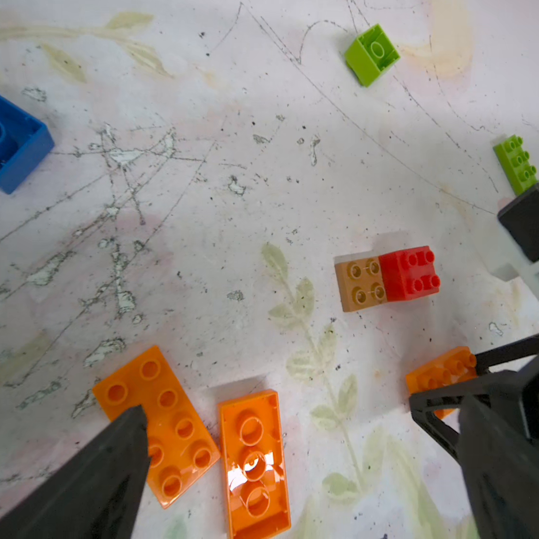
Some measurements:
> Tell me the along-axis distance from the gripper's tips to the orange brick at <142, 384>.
4.8 centimeters
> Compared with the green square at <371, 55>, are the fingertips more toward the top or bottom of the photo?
bottom
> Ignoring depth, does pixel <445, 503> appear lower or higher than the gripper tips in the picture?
lower
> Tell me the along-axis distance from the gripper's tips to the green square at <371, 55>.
23.2 centimeters
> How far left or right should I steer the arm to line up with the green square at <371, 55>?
right by 5.3 centimeters
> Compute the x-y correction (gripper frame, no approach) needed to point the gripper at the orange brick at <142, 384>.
left by 7.8 centimeters and down by 4.1 centimeters
